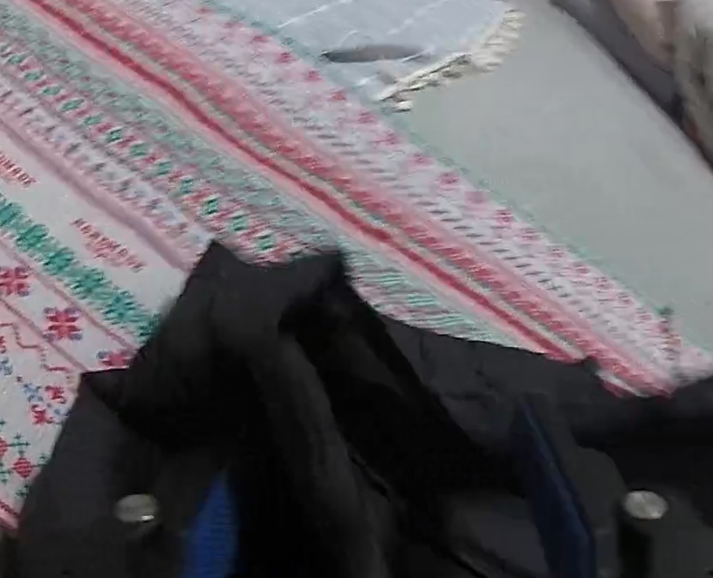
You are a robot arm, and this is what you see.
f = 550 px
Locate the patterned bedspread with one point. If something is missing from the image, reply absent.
(54, 206)
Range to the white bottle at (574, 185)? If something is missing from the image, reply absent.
absent
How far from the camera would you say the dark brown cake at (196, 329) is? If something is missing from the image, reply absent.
absent
